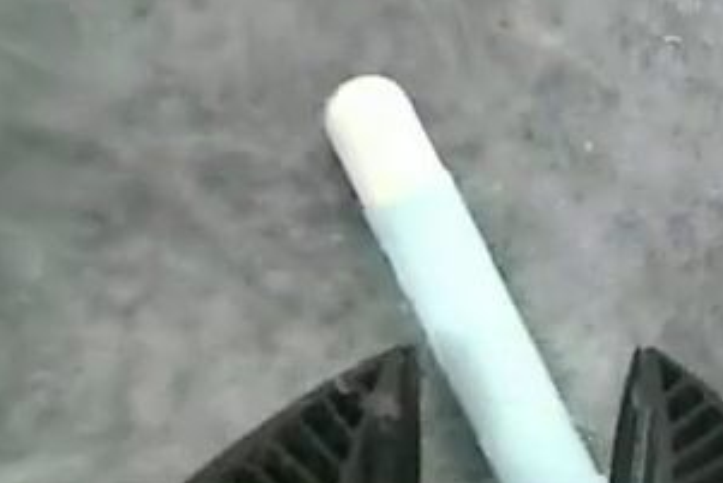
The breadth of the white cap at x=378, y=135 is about 0.012 m.
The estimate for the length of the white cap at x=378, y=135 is 0.018 m.
